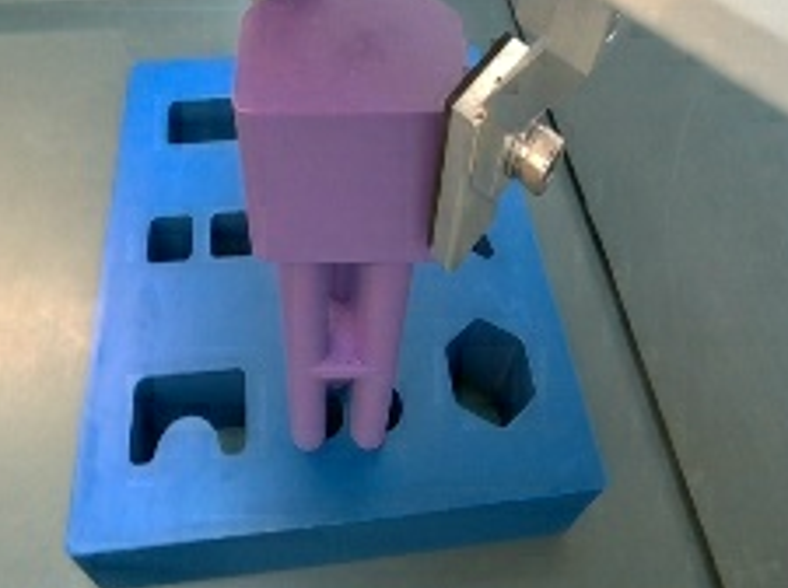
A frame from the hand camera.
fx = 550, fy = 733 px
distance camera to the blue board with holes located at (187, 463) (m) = 0.228
